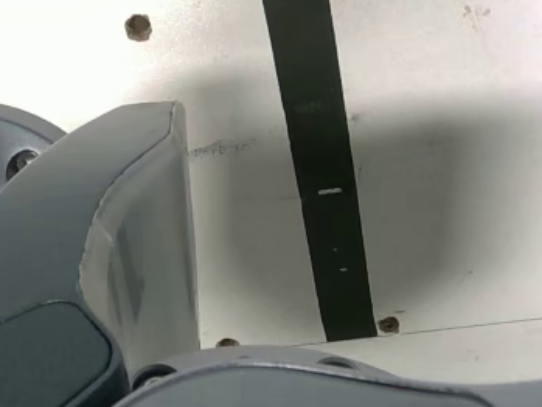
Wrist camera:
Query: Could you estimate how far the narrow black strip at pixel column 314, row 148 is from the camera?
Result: Maybe 8.4 in.
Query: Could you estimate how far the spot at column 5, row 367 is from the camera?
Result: Maybe 2.6 in.
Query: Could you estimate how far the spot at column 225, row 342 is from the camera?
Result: Maybe 10.0 in.
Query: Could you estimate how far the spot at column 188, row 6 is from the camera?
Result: Maybe 7.4 in.
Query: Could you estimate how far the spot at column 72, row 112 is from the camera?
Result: Maybe 7.9 in.
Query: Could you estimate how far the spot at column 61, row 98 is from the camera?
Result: Maybe 7.8 in.
